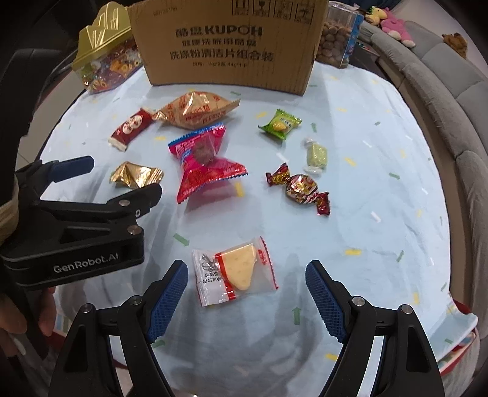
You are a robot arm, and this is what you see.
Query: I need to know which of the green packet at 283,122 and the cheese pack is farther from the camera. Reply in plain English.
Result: Looking at the green packet at 283,122 and the cheese pack, the one further back is the green packet.
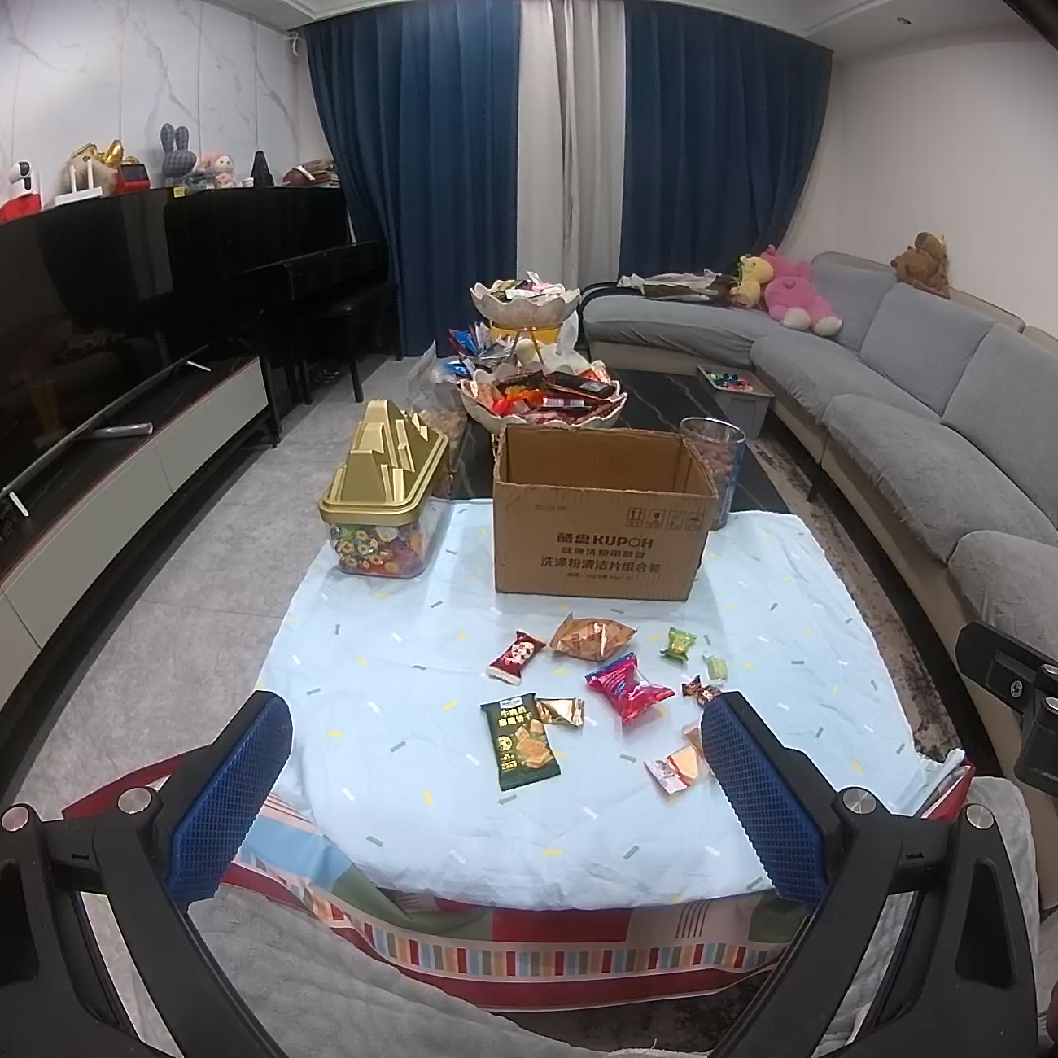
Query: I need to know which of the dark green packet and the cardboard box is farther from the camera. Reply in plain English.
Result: Looking at the dark green packet and the cardboard box, the one further back is the cardboard box.
